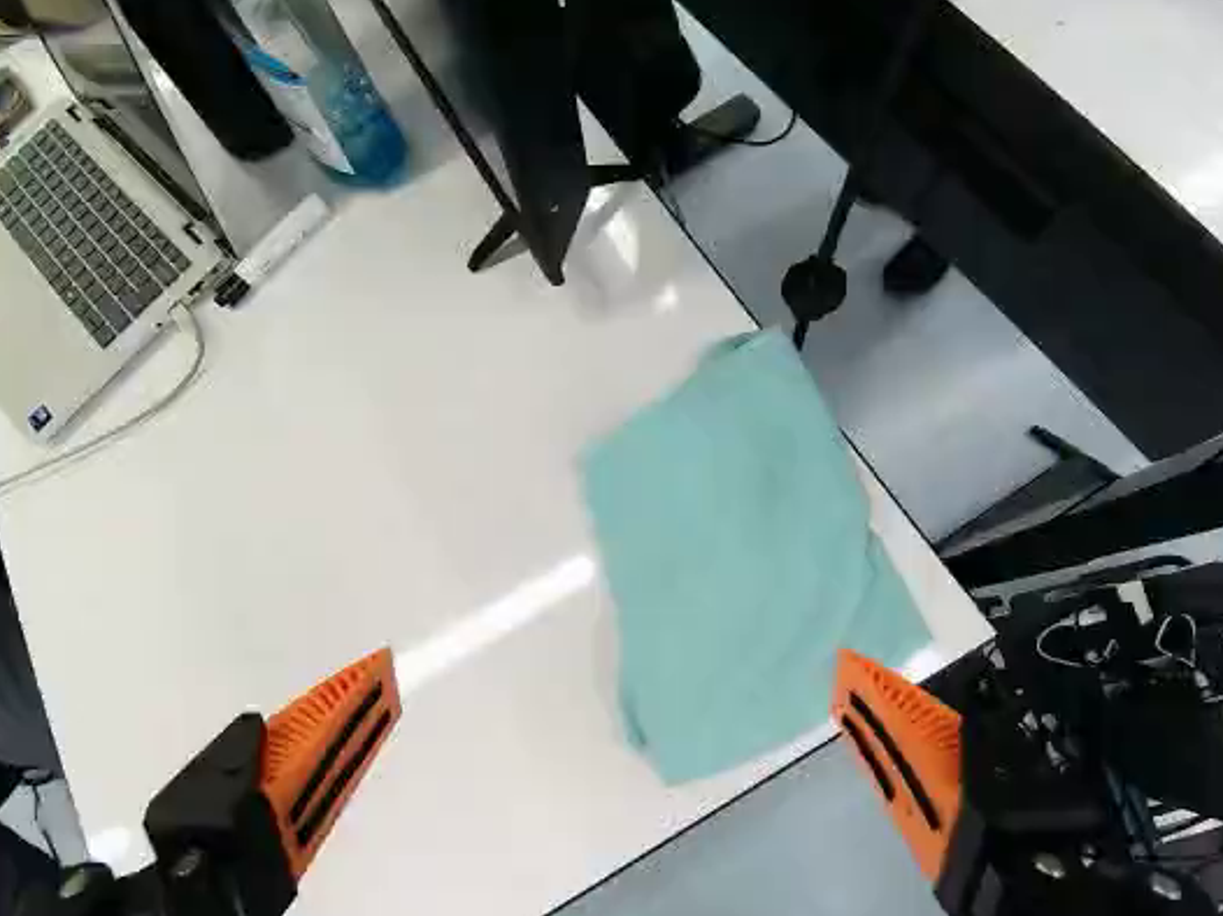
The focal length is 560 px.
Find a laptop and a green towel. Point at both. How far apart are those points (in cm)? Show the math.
Laptop: at (66, 249), depth ≈ 47.1 cm
Green towel: at (749, 570), depth ≈ 33.0 cm
Difference across the image ≈ 62.0 cm
Depth difference = 47.1 − 33.0 = 14.1 cm
Distance = √(difference across the image² + depth difference²) = √(62.0² + 14.1²) = 63.6 cm
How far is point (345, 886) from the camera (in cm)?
34.5
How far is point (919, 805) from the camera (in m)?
0.131
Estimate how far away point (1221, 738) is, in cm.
65.4
